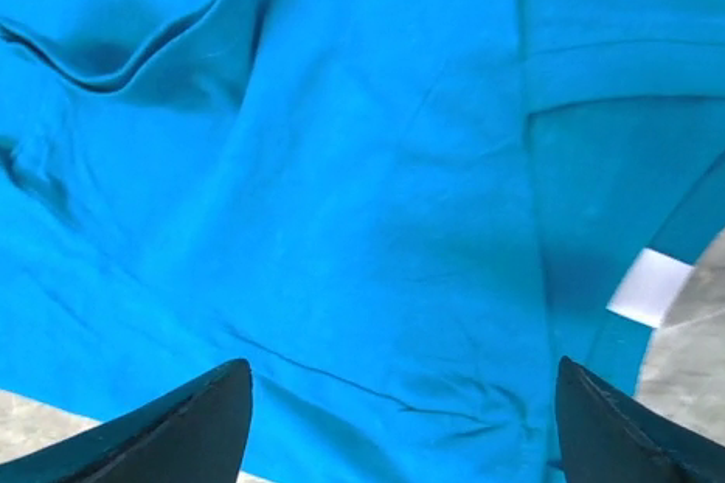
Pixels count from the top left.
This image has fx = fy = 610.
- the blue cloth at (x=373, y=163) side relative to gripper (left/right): Left
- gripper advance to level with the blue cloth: 8.5 cm
